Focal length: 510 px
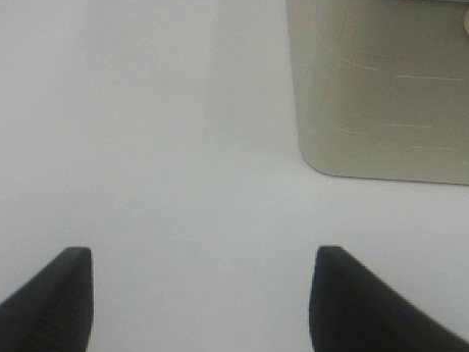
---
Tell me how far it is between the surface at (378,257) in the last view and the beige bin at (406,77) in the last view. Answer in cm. 14.4 cm
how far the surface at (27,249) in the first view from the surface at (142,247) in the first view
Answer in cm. 8.7 cm
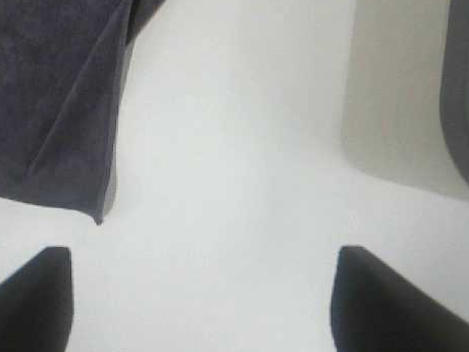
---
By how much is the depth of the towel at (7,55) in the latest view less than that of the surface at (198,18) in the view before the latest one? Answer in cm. 21.6 cm
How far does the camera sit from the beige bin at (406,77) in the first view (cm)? 35.5 cm
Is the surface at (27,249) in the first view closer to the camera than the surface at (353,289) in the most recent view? no
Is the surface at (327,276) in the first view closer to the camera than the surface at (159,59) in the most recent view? yes
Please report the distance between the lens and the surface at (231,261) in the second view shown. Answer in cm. 38.6 cm
